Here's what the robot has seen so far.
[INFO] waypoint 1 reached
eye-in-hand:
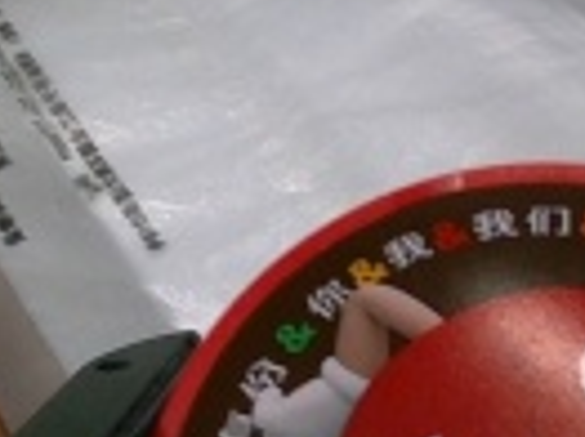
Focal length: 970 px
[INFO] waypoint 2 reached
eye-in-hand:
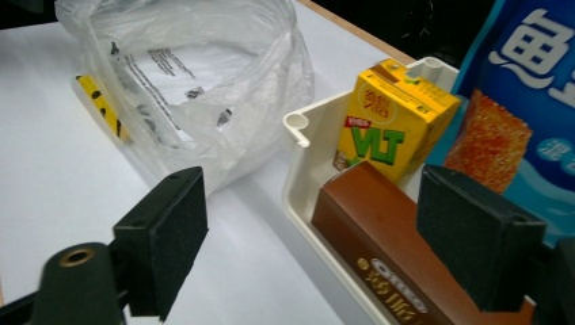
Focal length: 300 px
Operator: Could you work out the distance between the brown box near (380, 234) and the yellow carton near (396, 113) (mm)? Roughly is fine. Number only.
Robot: 85
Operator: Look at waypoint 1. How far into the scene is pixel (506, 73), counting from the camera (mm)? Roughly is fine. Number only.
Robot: 186
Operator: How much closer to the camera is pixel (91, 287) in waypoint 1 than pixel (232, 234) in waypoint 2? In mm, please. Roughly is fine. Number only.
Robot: 65
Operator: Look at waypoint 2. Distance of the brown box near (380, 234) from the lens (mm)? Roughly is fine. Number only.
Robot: 190
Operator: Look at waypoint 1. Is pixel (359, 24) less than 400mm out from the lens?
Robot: yes
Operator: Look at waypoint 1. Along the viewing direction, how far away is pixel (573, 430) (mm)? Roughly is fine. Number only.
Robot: 71
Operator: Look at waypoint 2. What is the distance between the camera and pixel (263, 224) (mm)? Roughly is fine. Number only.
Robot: 252
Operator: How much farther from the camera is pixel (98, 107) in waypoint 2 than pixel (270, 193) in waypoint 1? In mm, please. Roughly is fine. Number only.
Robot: 125
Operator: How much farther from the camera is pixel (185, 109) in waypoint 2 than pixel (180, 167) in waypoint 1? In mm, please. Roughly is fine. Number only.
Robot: 41
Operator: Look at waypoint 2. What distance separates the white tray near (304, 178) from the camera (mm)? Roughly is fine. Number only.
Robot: 228
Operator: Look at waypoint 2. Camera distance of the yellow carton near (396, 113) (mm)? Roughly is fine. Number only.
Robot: 206
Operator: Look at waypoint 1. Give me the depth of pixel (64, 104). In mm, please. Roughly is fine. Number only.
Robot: 202
